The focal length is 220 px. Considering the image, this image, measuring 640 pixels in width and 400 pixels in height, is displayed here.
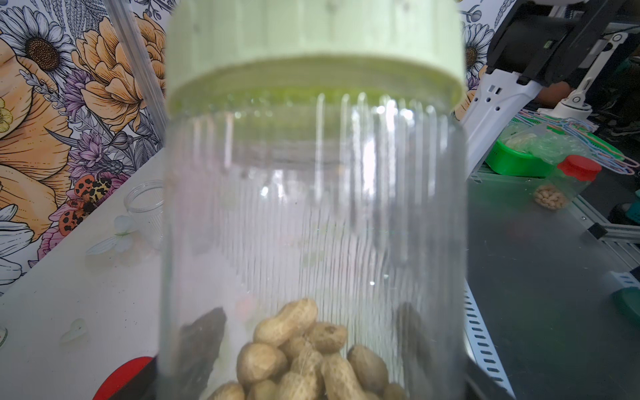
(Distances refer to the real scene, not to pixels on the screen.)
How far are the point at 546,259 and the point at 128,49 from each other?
1141mm

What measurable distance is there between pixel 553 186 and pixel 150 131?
118.3cm

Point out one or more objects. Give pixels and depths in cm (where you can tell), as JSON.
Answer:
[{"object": "open empty jar", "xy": [145, 208]}, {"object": "red-lidded jar", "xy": [561, 189], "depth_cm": 58.8}, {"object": "moldy peanuts", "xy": [304, 356]}]

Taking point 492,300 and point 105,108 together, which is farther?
point 105,108

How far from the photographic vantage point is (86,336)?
0.36 metres

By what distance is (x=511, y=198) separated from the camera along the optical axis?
2.111 feet

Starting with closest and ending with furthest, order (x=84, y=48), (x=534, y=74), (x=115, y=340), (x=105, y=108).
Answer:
1. (x=534, y=74)
2. (x=115, y=340)
3. (x=84, y=48)
4. (x=105, y=108)

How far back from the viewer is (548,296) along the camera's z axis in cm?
43.8

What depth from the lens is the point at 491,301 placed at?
0.42 m

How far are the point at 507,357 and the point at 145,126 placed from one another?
39.35 inches

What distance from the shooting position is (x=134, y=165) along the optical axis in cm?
66.7

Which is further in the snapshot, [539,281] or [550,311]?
[539,281]

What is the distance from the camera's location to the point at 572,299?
1.432ft

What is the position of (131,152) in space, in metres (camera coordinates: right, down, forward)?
(-0.530, -0.112, 0.654)

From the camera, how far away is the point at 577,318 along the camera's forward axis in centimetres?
41.2

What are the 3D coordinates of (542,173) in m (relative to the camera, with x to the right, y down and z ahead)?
(0.717, -0.058, 0.699)

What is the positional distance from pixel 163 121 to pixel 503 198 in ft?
3.51

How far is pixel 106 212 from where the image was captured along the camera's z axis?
1.800 feet
